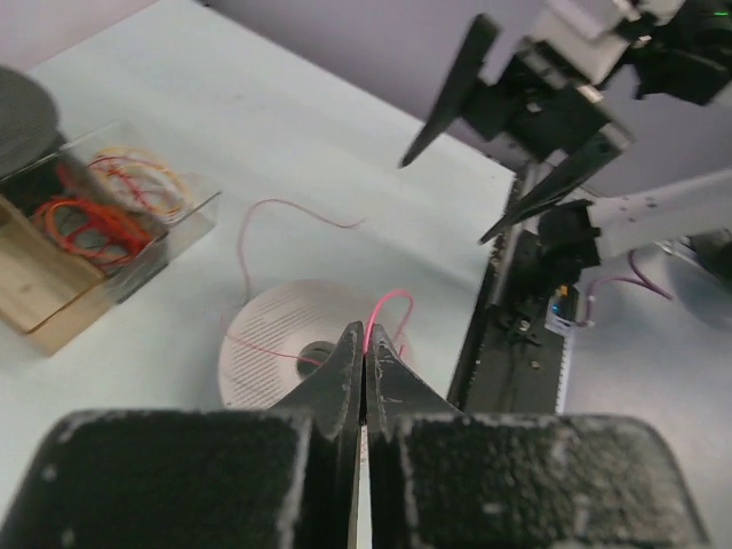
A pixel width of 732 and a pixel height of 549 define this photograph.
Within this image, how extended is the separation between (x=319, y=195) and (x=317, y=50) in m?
0.39

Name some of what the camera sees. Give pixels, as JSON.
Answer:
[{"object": "cable", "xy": [390, 294]}]

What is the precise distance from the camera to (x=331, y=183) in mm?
669

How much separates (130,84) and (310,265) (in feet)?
1.30

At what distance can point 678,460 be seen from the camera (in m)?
0.59

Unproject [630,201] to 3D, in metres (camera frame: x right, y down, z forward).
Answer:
(0.314, -0.091, 0.534)

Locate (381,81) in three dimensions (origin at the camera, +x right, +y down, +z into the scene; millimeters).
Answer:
(22, -380, 862)

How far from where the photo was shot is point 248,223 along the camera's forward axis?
58.8 cm

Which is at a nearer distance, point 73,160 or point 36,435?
point 36,435

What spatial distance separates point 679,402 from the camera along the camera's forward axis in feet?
2.11

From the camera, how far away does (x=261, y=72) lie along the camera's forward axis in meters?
0.76

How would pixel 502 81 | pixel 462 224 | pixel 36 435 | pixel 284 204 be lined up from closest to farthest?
pixel 502 81
pixel 36 435
pixel 284 204
pixel 462 224

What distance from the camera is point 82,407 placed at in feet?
1.39

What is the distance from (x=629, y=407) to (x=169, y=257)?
61.6cm

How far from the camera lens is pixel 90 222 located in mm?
479

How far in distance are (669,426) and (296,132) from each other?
69.5 cm

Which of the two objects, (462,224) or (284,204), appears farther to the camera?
(462,224)

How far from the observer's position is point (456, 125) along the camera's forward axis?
33.84 inches
